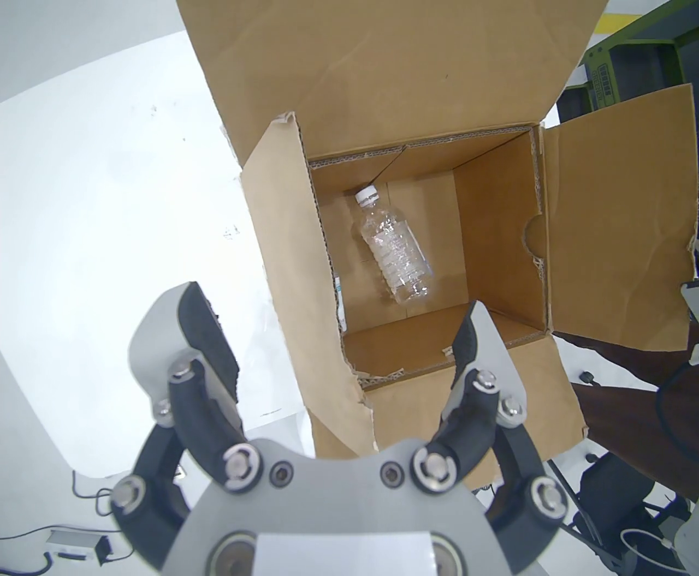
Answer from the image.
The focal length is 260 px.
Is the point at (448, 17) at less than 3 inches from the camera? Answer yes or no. No.
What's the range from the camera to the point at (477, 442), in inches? 2.7 inches.
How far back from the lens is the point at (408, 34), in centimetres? 16.0 centimetres.
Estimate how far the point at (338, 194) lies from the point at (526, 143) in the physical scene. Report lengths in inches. 9.3 inches.
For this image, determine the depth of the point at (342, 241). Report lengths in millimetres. 399 millimetres.
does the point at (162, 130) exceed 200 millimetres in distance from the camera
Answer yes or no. Yes.
